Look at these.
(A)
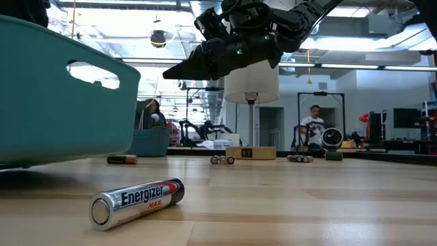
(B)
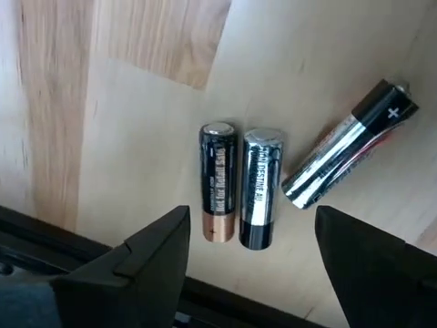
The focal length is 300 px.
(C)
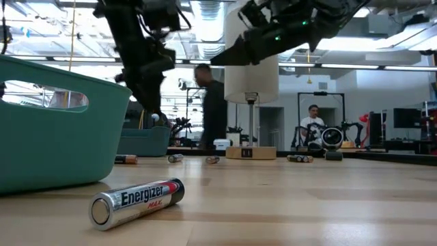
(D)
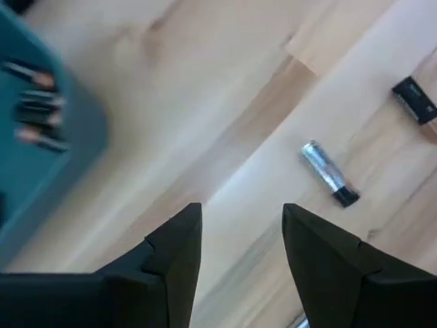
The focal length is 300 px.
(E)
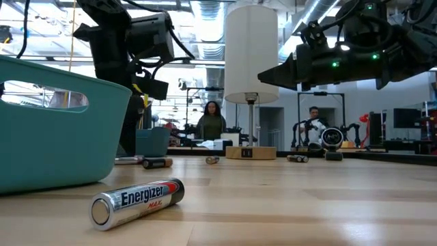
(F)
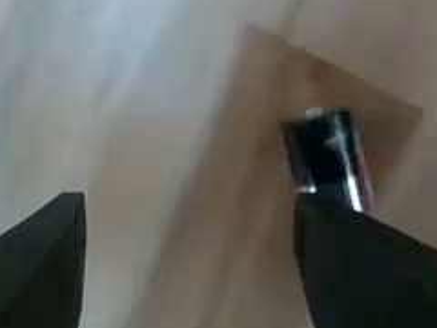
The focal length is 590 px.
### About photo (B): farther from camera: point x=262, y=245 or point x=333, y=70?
point x=262, y=245

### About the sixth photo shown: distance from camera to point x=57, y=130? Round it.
around 12 centimeters

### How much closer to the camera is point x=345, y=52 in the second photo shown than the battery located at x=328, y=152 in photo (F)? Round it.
3 centimeters

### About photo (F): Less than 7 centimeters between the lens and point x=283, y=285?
no

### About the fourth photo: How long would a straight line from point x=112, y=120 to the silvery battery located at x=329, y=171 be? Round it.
around 17 centimeters

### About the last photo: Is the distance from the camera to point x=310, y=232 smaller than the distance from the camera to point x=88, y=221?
yes

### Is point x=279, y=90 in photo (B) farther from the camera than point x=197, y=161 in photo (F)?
no

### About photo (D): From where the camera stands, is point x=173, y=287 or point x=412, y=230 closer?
point x=173, y=287

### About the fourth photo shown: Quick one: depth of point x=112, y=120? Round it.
around 23 centimeters

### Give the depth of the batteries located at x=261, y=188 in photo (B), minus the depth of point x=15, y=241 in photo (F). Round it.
2 centimeters

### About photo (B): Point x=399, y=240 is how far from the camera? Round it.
around 7 centimeters

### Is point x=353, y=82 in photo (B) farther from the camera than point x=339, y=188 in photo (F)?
no

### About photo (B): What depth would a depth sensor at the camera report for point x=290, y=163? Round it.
around 11 centimeters

